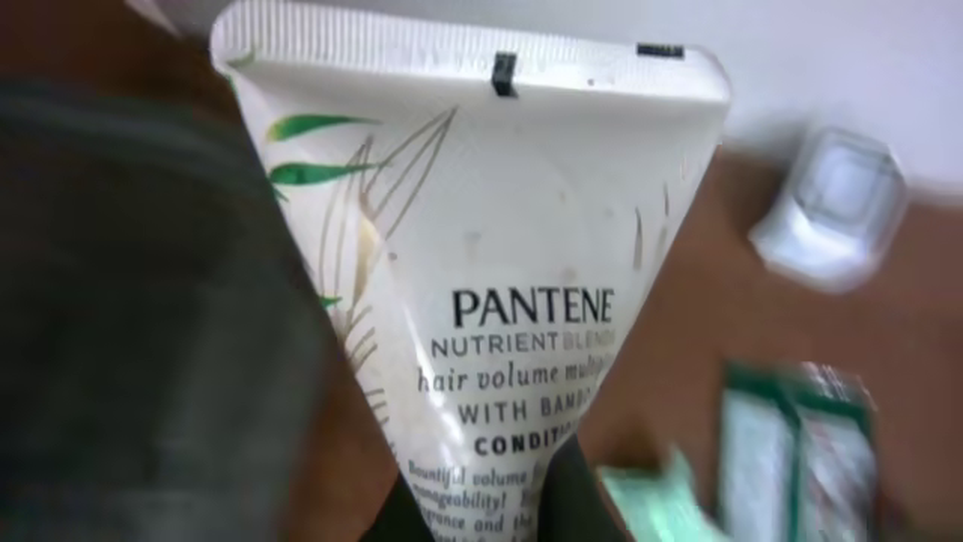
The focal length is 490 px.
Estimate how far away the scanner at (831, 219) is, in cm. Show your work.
Actual size ≈ 15.7 cm
Edge pixels: (796, 281), (876, 142)
Size in the image = √((876 − 796)² + (281 − 142)²) = 160 px
Depth = focal length × actual size ÷ size in the image = 490 × 15.7 ÷ 160 = 48.1 cm
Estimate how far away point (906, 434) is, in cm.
48.6
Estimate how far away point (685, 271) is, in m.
0.533
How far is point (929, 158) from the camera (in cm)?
52.2
